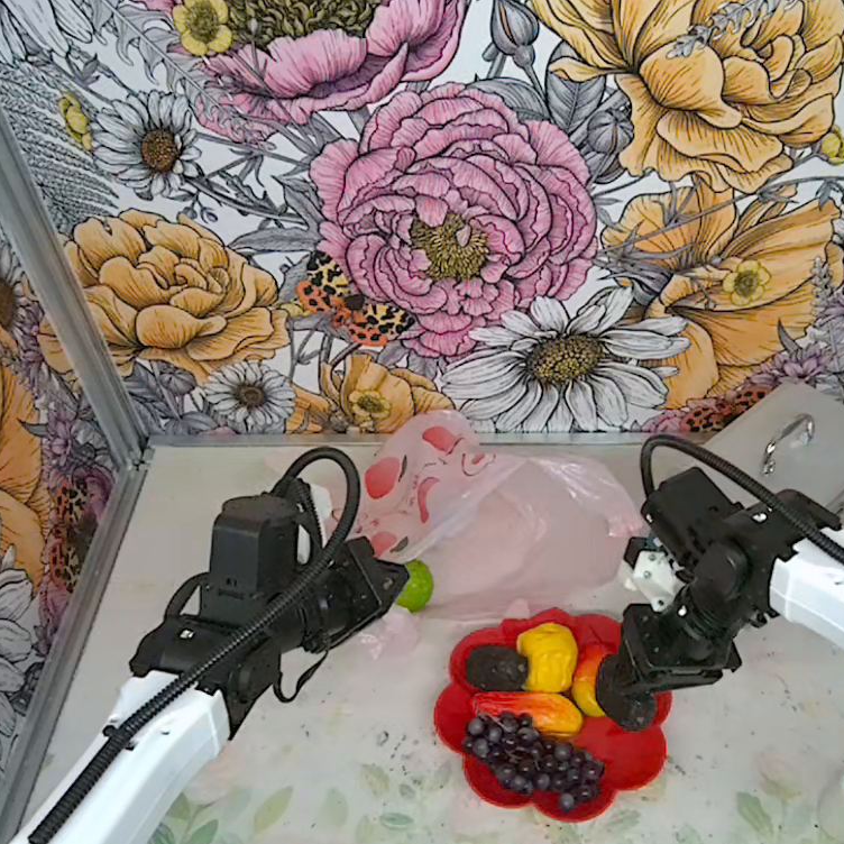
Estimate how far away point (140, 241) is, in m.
1.046
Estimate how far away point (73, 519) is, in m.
1.133
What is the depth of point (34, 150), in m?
0.956
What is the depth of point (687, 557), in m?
0.721
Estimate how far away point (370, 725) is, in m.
0.956
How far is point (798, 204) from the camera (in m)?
1.015
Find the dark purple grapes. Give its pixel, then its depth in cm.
(522, 757), 87.6 cm
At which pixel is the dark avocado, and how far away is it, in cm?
(494, 669), 90.9 cm
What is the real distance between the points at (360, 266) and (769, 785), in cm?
77.7
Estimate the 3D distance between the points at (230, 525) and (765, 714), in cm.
64.7
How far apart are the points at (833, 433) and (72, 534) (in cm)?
98.2
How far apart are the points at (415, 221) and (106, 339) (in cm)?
46.6
